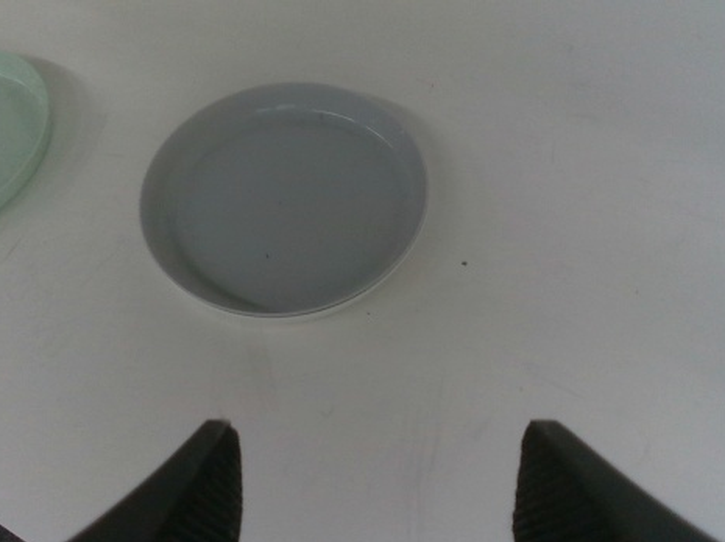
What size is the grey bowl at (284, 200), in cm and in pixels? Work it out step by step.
True span ≈ 18.3 cm
Opposite edges: (142, 200), (426, 200)
Span in pixels = 426 - 142 = 284 px
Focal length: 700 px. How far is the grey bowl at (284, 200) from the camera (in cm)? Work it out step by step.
Distance from the camera = focal length × true span / span in pixels = 700 × 18.3 / 284 = 45.1 cm
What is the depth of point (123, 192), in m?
0.494
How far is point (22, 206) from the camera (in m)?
0.498
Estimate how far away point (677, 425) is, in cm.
36.7
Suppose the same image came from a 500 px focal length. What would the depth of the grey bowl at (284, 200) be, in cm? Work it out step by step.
Distance from the camera = focal length × true span / span in pixels = 500 × 18.3 / 284 = 32.2 cm
